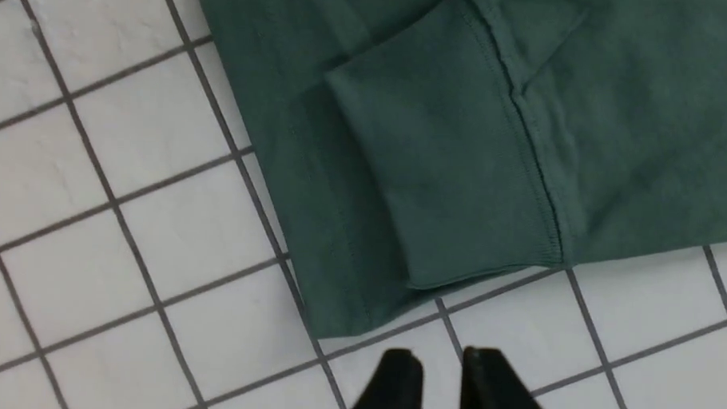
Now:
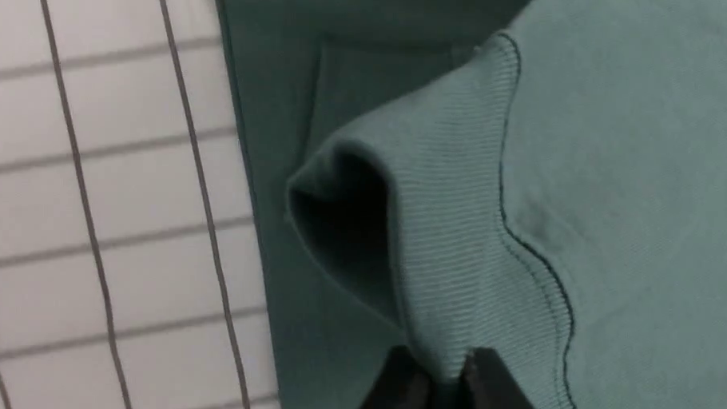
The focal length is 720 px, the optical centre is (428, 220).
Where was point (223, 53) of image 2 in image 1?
out of view
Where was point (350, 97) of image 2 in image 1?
out of view
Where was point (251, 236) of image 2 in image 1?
out of view
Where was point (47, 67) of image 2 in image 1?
out of view
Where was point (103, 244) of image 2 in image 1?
out of view
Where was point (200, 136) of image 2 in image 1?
out of view
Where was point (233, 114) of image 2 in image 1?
out of view
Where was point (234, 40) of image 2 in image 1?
out of view
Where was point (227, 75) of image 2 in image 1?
out of view
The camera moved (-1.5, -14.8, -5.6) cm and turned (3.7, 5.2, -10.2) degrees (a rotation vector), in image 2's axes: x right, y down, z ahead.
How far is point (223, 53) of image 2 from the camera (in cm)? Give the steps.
In image 1: out of view, so can't triangulate
Depth by eye ≈ 30.5 cm
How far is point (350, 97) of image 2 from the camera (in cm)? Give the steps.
In image 1: out of view, so can't triangulate
Depth by eye ≈ 31.0 cm
